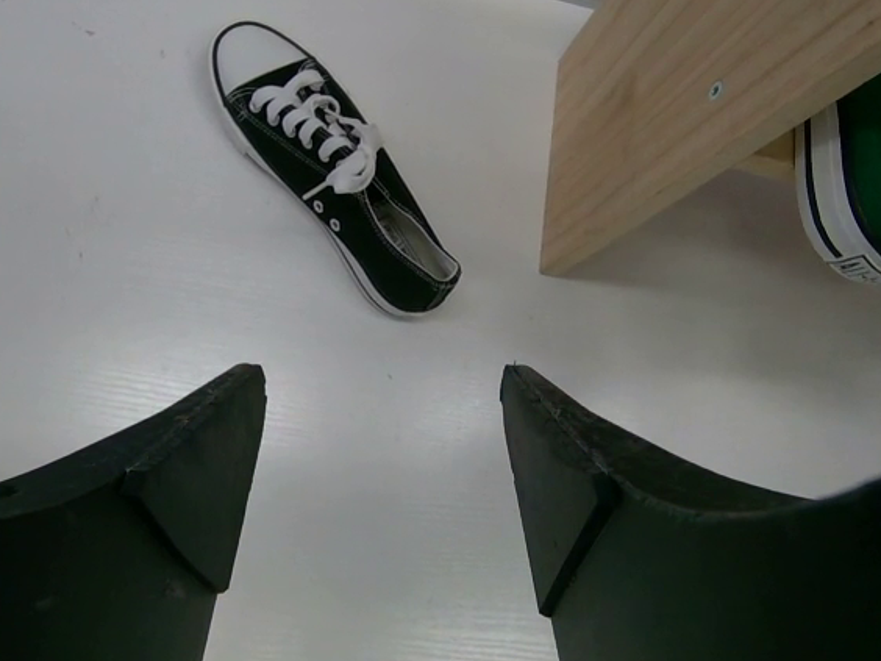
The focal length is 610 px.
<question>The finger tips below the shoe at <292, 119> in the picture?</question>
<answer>yes</answer>
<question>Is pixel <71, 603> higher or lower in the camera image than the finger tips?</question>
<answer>lower</answer>
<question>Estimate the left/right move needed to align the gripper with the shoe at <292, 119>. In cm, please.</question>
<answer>6.7 left</answer>
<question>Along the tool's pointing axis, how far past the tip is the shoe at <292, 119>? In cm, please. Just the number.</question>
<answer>26.4</answer>
